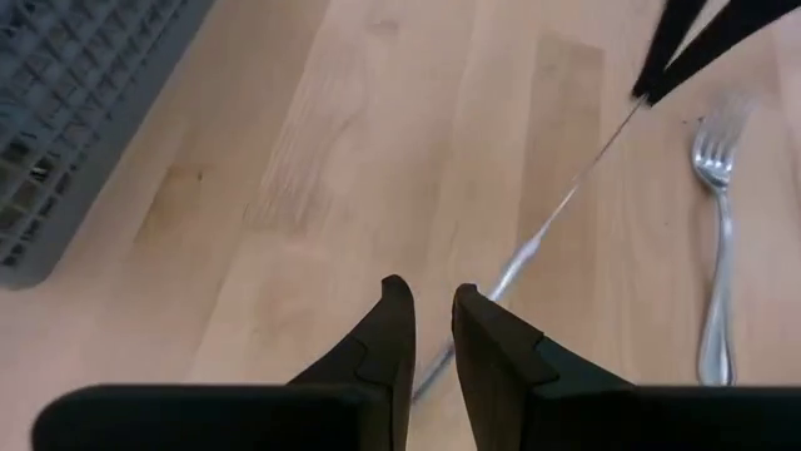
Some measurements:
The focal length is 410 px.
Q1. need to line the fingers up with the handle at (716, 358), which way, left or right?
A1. Should be right.

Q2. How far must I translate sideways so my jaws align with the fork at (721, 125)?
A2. Roughly 20.3 cm right for the fork at (721, 125).

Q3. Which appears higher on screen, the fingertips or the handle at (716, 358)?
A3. The fingertips are higher in the image.

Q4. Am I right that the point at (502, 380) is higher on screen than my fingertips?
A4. No.

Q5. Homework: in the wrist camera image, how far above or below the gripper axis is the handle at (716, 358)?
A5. 8.4 cm down relative to the gripper axis.

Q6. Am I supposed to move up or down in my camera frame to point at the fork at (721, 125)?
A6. Up in the wrist-cam view.

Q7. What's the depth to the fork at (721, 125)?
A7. That's 27.0 cm.

